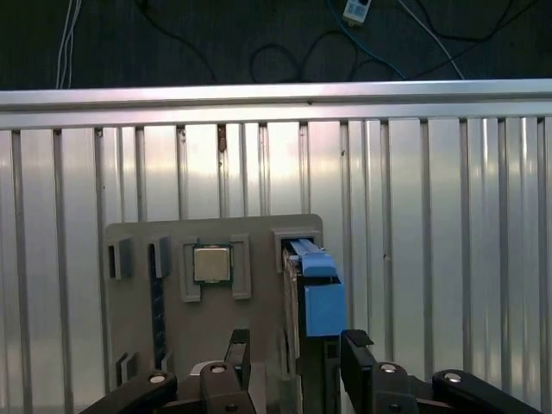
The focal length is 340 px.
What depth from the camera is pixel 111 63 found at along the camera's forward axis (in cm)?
115.8

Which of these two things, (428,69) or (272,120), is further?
(428,69)

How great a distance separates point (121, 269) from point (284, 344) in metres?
0.162

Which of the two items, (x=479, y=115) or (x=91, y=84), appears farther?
(x=91, y=84)

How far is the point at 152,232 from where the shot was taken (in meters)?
0.325

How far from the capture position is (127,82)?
3.803 ft

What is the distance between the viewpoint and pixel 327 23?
1172mm

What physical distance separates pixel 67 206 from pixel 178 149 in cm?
12.2

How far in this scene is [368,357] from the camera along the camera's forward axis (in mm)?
123

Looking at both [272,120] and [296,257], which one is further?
[272,120]

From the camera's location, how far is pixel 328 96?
33.4 cm

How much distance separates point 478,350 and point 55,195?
17.69 inches

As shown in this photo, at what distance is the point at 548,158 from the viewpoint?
1.122ft

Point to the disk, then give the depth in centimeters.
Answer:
(316, 297), 17.5 centimeters

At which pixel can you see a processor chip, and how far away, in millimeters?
(211, 264), 313 millimeters

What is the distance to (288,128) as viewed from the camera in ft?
1.101

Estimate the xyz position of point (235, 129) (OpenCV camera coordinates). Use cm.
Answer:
(-3.8, -8.0, 33.4)

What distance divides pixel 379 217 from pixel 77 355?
0.328 m

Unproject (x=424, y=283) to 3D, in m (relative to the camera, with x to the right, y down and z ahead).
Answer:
(0.151, 0.072, 0.341)
